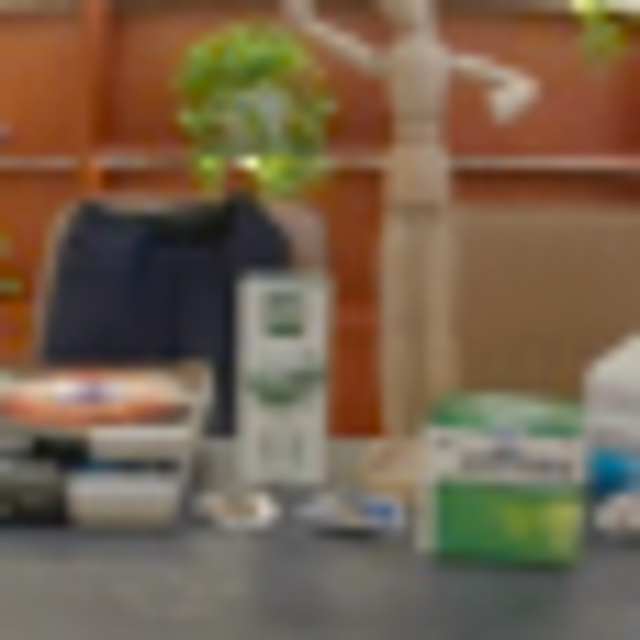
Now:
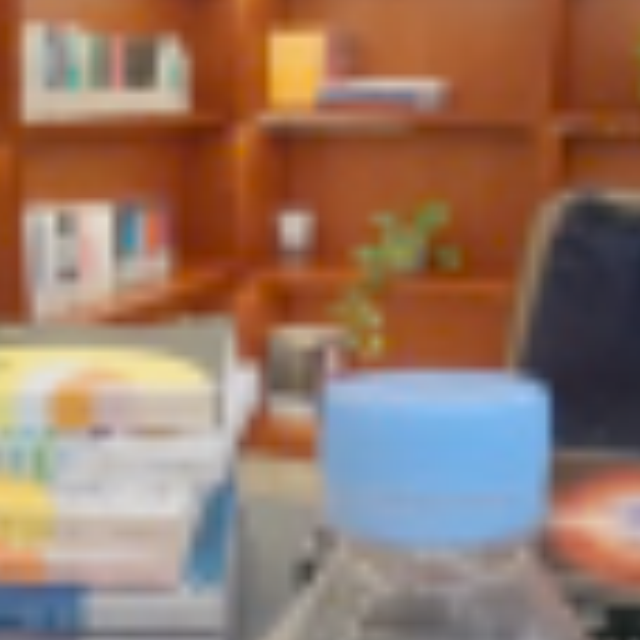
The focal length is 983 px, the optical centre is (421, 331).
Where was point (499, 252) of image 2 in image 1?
[57, 278]
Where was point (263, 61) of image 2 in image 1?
out of view
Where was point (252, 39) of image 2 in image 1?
out of view
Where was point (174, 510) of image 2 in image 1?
out of view
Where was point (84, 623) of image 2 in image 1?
out of view
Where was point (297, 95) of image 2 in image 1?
out of view
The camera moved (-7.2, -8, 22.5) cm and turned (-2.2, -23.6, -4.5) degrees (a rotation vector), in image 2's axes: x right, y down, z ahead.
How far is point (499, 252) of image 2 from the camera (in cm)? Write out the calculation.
In image 1: (57, 278)
Lens distortion: too large to triangulate
Depth ≈ 254.7 cm
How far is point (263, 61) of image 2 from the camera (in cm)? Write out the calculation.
In image 1: out of view, so can't triangulate
Depth ≈ 252.3 cm
